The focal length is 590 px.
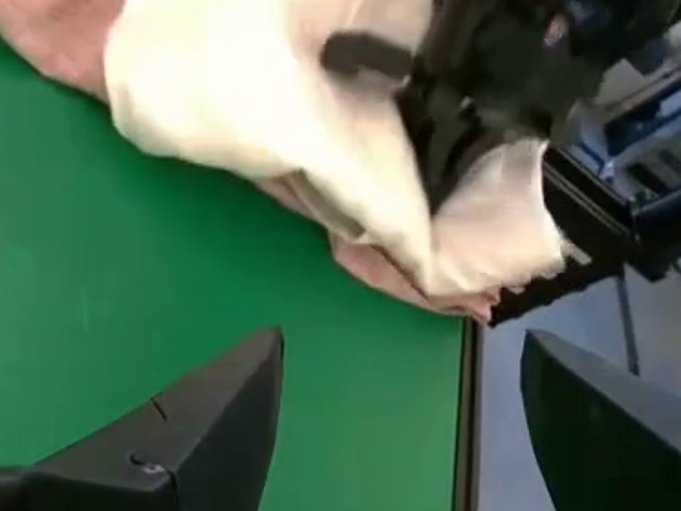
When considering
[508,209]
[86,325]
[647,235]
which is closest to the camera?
[86,325]

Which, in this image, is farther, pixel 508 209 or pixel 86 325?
pixel 508 209

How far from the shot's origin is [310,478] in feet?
1.004

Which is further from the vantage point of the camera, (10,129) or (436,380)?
(436,380)

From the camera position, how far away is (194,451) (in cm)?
6.3

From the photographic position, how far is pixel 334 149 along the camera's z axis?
12.54 inches

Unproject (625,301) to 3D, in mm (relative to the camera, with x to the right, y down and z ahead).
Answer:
(1077, 173, 2254)

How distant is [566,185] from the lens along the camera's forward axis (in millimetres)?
575

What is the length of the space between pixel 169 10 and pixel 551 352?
0.880 ft

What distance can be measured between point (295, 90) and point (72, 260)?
0.462 ft

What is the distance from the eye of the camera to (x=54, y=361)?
10.00 inches

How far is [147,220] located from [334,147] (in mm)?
106

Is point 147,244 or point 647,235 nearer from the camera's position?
point 147,244

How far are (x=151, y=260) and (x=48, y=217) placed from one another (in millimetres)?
53

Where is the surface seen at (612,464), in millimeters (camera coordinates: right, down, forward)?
(34, 26, 74)

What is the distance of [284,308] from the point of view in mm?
343

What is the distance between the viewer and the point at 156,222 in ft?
1.033

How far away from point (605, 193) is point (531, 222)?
27.7cm

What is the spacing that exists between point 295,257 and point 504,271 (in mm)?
135

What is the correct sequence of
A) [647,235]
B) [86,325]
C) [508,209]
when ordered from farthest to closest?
1. [647,235]
2. [508,209]
3. [86,325]

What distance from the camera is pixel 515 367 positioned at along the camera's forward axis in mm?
1750

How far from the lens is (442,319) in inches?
16.67

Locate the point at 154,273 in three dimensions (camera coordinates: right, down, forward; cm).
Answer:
(-9.5, 0.9, 30.1)
